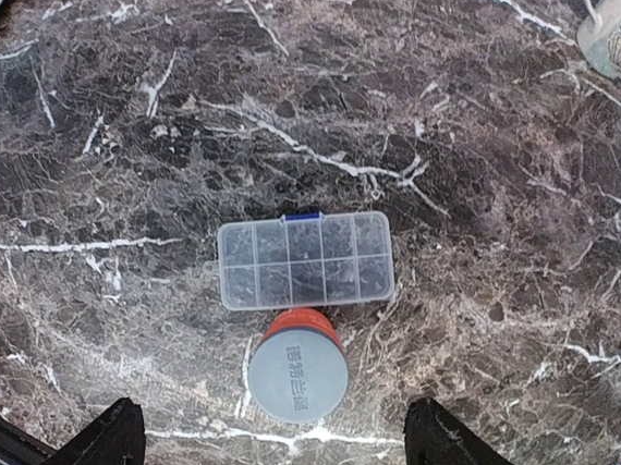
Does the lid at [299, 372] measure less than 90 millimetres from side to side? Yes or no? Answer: Yes
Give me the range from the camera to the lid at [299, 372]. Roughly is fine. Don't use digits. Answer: One hundred seventy-seven millimetres
